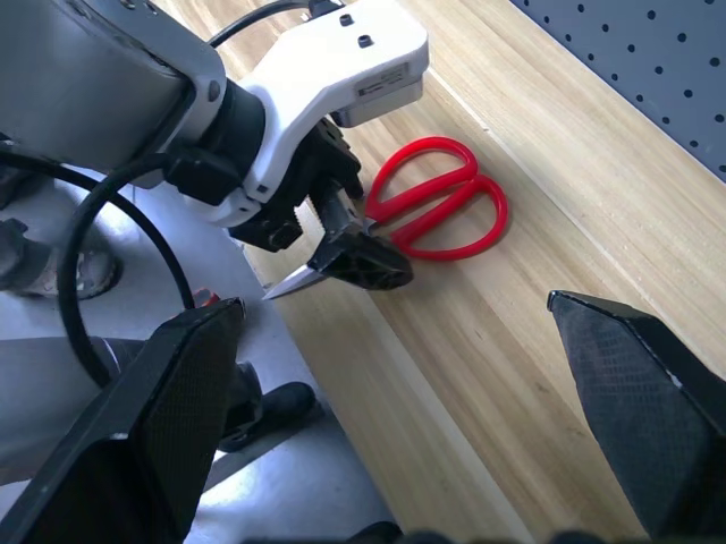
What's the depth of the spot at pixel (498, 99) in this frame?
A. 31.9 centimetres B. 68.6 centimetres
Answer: A
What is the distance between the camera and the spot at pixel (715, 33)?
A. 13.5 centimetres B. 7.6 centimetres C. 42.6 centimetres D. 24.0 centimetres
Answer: D
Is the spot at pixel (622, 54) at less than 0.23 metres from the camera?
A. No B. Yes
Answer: A
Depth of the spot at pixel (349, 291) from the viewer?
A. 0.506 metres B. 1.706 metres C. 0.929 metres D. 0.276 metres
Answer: D
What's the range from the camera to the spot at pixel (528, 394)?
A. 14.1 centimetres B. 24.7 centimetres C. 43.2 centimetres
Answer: B
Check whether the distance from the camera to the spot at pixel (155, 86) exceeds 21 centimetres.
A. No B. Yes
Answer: A
